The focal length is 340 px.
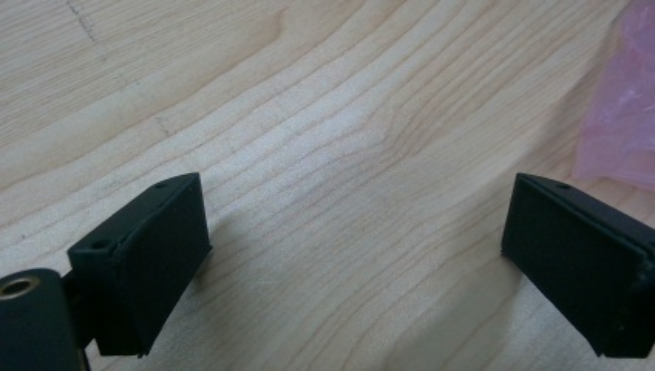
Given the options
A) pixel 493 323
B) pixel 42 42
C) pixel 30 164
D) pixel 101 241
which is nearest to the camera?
pixel 101 241

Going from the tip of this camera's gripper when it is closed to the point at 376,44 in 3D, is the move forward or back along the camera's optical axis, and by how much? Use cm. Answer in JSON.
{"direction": "forward", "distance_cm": 2.0}

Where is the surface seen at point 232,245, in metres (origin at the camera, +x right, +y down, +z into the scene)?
(-0.028, 0.018, 0.099)

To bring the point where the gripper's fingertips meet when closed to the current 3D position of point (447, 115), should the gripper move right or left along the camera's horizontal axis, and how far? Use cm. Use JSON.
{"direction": "right", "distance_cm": 3.3}

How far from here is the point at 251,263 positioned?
0.097 meters

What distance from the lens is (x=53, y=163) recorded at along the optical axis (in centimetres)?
11.1

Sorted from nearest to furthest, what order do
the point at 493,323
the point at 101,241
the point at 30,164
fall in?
the point at 101,241 < the point at 493,323 < the point at 30,164

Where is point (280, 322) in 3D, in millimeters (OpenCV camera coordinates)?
(-13, 37, 90)

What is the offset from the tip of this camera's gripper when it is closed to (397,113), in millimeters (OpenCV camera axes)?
(15, -33, 6)

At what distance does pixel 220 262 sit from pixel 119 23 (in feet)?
0.371

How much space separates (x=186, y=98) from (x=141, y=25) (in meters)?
0.046

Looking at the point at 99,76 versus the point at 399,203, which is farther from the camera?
the point at 99,76

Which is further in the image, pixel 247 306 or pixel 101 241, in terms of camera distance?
pixel 247 306

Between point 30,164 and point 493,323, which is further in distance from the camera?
point 30,164

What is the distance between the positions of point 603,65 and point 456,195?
0.085 meters

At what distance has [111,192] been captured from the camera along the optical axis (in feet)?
0.350

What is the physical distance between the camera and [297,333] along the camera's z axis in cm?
8.9

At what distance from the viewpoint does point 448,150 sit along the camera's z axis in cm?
11.3

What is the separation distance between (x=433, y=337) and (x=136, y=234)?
76 millimetres

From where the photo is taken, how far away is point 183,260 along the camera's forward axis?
0.256ft

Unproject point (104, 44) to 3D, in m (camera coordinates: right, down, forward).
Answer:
(-0.090, -0.057, 0.134)

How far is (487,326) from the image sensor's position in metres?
0.089

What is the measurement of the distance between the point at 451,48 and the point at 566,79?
0.144 ft

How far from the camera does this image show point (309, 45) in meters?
0.133

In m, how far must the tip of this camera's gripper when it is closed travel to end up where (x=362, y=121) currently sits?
0.030

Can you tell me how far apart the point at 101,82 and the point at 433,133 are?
0.124 meters

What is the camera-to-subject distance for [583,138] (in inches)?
4.50
